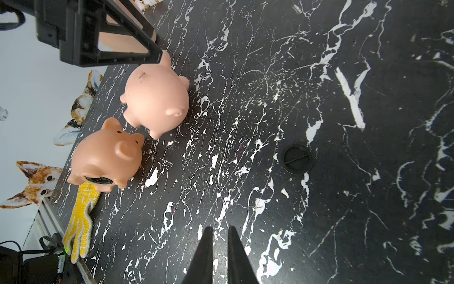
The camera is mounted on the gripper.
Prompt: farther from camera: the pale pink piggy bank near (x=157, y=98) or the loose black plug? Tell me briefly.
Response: The pale pink piggy bank is deeper.

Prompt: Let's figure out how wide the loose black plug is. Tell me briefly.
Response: 0.037 meters wide.

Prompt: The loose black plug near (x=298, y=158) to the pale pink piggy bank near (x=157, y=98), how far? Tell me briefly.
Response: It's about 0.217 meters.

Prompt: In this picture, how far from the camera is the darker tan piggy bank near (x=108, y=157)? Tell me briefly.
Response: About 0.274 meters.

